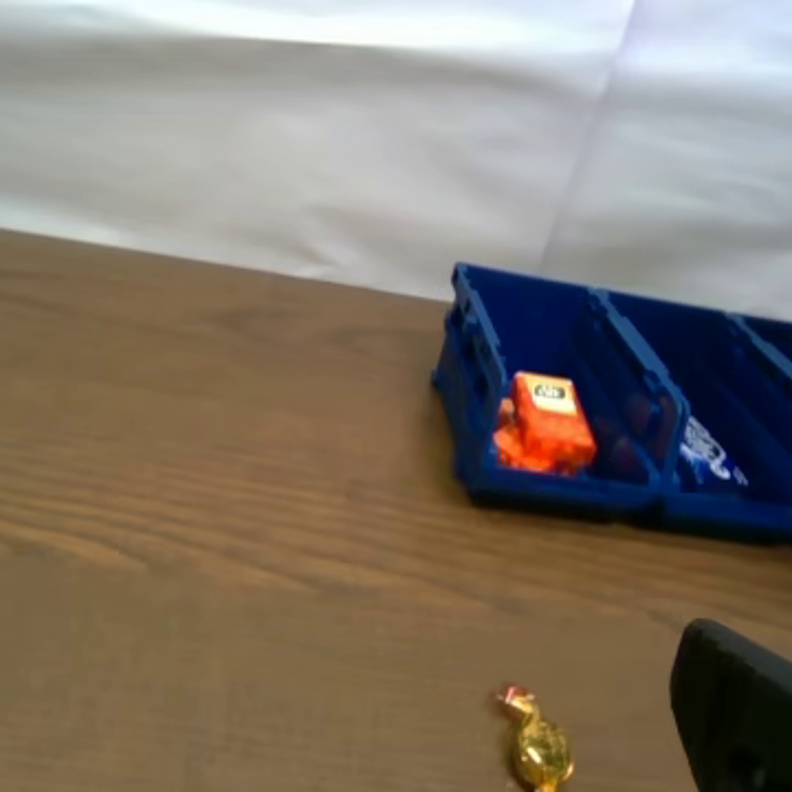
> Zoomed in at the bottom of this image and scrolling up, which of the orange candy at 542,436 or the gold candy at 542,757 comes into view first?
the gold candy
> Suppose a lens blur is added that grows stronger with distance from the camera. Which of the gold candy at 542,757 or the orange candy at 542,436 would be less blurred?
the gold candy
